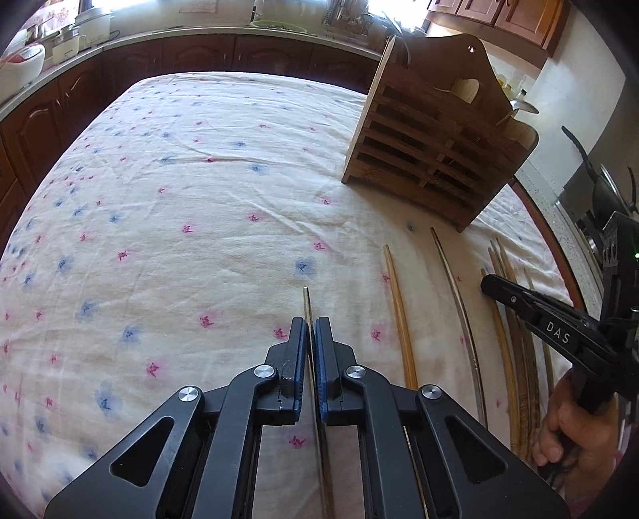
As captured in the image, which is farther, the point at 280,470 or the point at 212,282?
the point at 212,282

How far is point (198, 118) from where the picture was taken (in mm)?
224

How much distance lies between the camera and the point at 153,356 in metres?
0.099

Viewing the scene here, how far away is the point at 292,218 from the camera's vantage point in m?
0.170

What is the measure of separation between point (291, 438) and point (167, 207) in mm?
161

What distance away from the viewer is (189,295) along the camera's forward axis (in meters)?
0.122

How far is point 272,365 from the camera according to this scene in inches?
3.40

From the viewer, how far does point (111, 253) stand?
0.119 metres

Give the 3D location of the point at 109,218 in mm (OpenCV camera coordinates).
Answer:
(-141, -31, 132)

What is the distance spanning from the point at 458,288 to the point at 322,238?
0.122 meters

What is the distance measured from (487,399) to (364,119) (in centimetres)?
23.4

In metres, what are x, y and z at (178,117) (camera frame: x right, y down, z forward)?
(-0.148, -0.166, 0.220)

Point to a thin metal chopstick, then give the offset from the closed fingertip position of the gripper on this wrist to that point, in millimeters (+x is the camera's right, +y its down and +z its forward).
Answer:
(306, 300), offset (0, -13, 8)

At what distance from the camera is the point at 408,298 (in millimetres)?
158

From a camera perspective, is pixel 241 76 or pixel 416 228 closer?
pixel 416 228

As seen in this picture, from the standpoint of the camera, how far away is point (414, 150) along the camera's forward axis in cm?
17.1

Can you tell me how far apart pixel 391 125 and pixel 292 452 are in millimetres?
217
